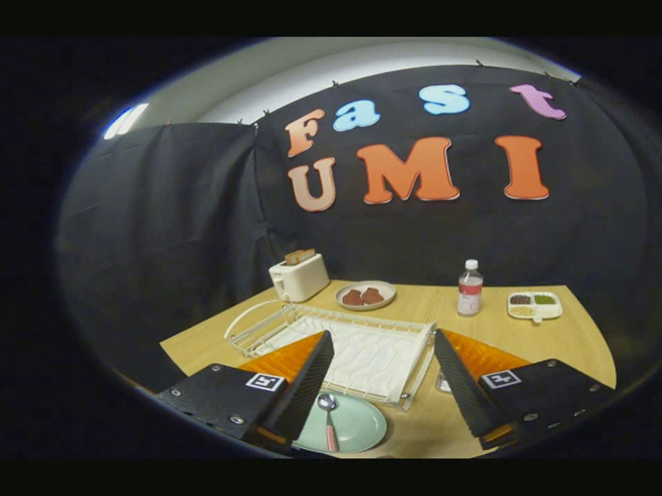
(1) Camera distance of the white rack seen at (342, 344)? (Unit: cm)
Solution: Around 45.4 cm
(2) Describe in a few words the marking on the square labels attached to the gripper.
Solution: black and white square marker pattern
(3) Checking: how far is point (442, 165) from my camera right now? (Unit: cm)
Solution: Around 54.5 cm
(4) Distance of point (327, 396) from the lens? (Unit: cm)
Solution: Around 28.4 cm
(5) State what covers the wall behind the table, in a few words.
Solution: black fabric curtain
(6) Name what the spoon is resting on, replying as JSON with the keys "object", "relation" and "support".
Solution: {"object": "spoon", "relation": "on", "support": "mint green plate"}
